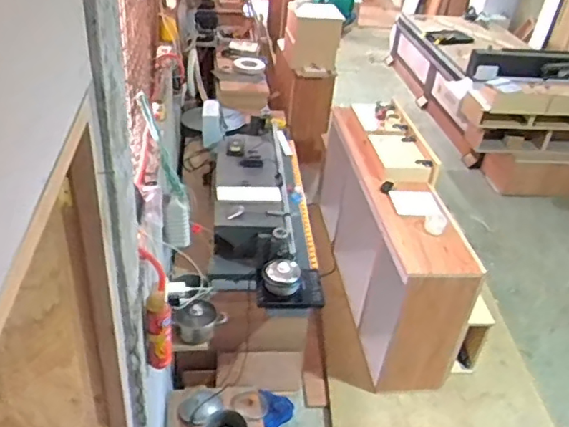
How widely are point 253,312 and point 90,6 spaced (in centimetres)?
206.4

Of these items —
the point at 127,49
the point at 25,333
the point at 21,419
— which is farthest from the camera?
the point at 127,49

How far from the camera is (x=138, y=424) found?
175.4 cm

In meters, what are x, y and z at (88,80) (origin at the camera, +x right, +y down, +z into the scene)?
(-0.386, -0.261, 1.107)

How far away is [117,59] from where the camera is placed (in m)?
1.23

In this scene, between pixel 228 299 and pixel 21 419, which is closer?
pixel 21 419

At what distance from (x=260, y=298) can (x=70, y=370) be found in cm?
127.9

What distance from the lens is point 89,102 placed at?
1.12m

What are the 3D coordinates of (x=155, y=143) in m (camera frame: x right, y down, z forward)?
(-0.519, -0.281, 2.265)

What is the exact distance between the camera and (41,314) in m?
1.24

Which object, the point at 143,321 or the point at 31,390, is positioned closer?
the point at 31,390

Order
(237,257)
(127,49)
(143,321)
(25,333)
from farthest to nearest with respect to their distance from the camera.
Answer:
(237,257)
(127,49)
(143,321)
(25,333)

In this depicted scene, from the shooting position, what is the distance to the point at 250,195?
111.15 inches

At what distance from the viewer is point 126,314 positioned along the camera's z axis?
4.954 ft

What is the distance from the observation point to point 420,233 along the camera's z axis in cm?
281.1

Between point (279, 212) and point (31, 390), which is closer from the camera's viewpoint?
point (31, 390)

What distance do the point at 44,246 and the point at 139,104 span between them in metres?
1.12

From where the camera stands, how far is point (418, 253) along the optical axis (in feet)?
8.67

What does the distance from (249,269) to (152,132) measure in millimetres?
845

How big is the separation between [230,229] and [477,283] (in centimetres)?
121.5

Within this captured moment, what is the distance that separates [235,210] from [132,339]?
129.2 centimetres

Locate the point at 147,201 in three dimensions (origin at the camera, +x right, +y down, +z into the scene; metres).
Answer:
(-0.469, -0.040, 1.929)

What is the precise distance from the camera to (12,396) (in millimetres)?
1318
